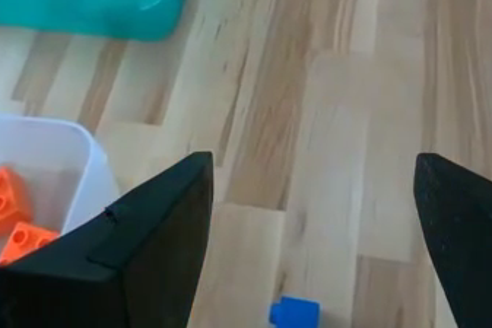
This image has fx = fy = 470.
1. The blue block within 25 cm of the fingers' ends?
yes
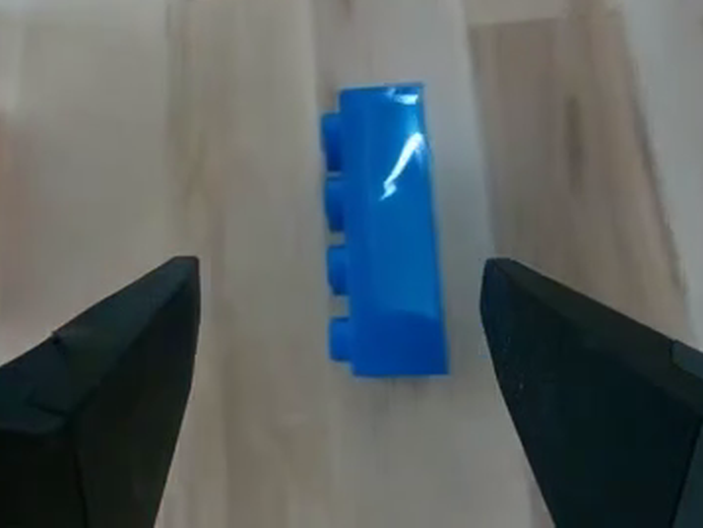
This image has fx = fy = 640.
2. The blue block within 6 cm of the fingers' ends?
yes
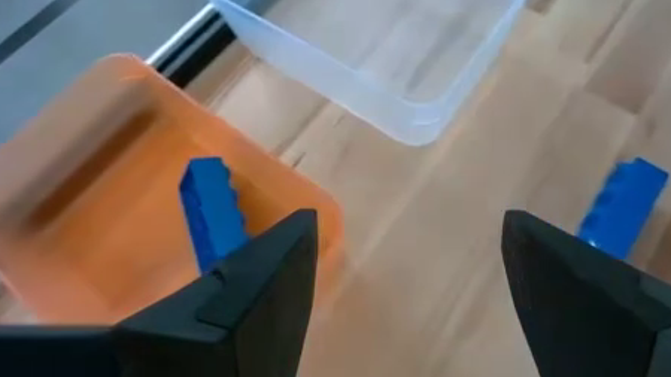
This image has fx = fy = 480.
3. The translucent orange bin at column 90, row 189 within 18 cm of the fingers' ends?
no
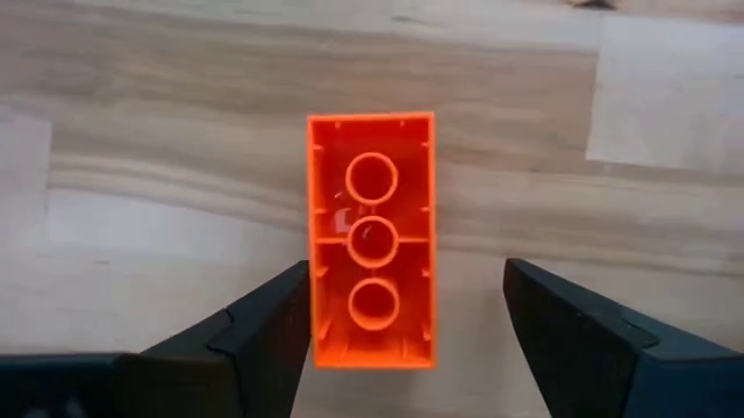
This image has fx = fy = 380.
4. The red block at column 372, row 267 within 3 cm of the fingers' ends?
yes
